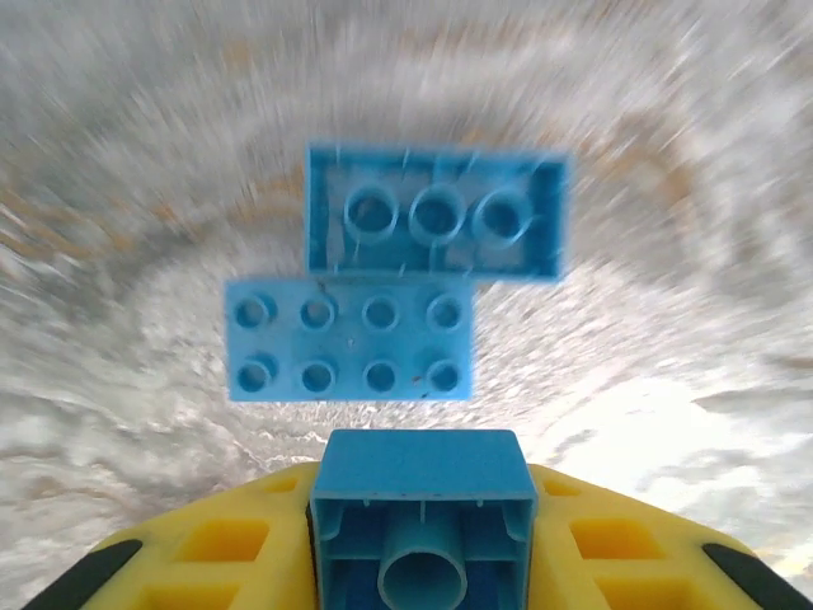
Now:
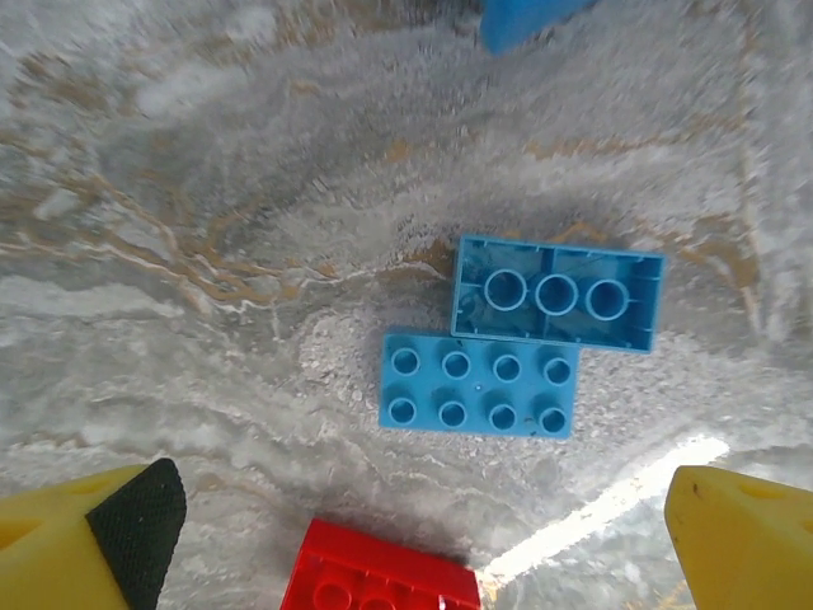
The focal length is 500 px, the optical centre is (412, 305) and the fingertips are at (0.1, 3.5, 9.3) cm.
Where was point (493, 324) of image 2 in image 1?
[360, 259]
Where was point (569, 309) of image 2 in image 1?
[454, 234]
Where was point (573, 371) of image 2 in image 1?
[467, 311]
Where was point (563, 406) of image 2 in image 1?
[457, 356]
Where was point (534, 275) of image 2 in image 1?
[407, 194]
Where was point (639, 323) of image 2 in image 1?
[547, 244]
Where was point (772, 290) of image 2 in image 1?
[713, 202]
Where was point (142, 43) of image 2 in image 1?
out of view
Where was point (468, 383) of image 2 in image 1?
[335, 336]
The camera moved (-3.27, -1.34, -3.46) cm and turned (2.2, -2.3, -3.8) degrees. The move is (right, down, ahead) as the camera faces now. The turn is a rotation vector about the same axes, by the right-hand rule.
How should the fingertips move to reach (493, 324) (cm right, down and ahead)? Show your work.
In image 1: (360, 259)
Lens distortion: small
Without the rotation = (360, 259) rotated by (-2.2, 2.3, 3.8) degrees = (383, 276)
Parallax in x = 383 - 493 = -110 px
Pixels from centre = 383 - 412 = -29 px
Depth = (focal length * move right - pixels from centre * move ahead) / parallax = (500 * (-3.27) - (-29) * (-3.46)) / (-110) = (-1635 - 100.34) / (-110) = -1735.34 / (-110) = 15.8 cm
Right of the camera = (x - centre x) * depth / focal length = (493 - 412) * 15.8 / 500 = 2.6 cm
Down from the camera = (y - centre y) * depth / focal length = (324 - 305) * 15.8 / 500 = 0.6 cm
From the fingertips = (right, down, depth) - fingertips = (2.6, 0.6, 15.8) - (0.1, 3.5, 9.3) = (2.5, -2.9, 6.5) cm
Between the fingers? no
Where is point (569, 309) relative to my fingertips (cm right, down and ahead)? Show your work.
In image 1: (454, 234)
Lens distortion: small
Without the rotation = (454, 234) rotated by (-2.2, 2.3, 3.8) degrees = (478, 257)
Parallax in x = 478 - 569 = -91 px
Pixels from centre = 478 - 412 = 66 px
Depth = (focal length * move right - pixels from centre * move ahead) / parallax = (500 * (-3.27) - 66 * (-3.46)) / (-91) = (-1635 - (-228.36)) / (-91) = -1406.64 / (-91) = 15.5 cm
Right of the camera = (x - centre x) * depth / focal length = (569 - 412) * 15.5 / 500 = 4.9 cm
Down from the camera = (y - centre y) * depth / focal length = (309 - 305) * 15.5 / 500 = 0.1 cm
From the fingertips = (right, down, depth) - fingertips = (4.9, 0.1, 15.5) - (0.1, 3.5, 9.3) = (4.8, -3.4, 6.2) cm
Between the fingers? no
